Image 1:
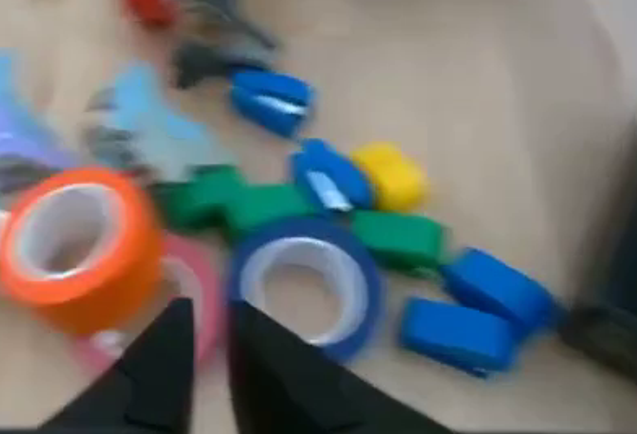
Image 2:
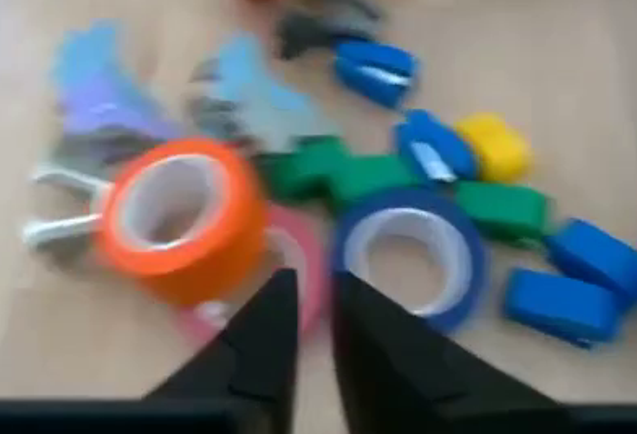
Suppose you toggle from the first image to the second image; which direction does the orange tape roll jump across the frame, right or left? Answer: Right.
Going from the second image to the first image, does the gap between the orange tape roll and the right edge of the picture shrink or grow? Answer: Grow.
